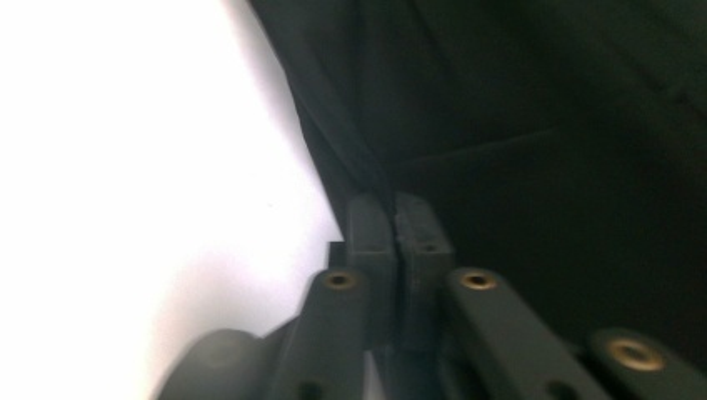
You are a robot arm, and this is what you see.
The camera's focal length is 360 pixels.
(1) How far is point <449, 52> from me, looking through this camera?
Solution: 165 millimetres.
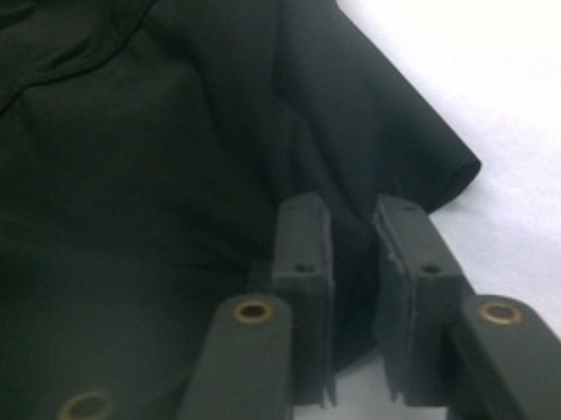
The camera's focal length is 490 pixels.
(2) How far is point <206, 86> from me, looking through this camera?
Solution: 163 millimetres.
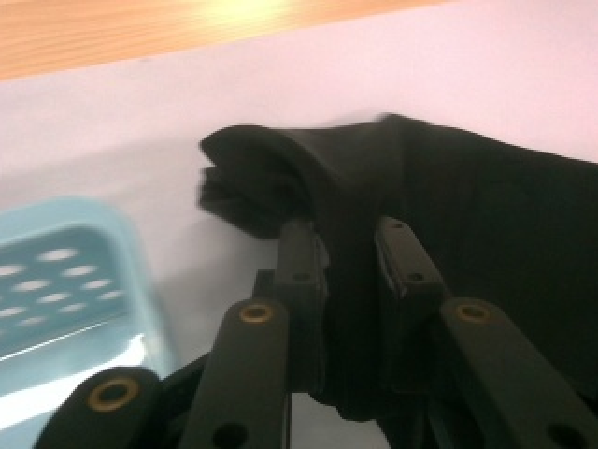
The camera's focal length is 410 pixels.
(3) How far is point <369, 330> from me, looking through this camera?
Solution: 94 millimetres.
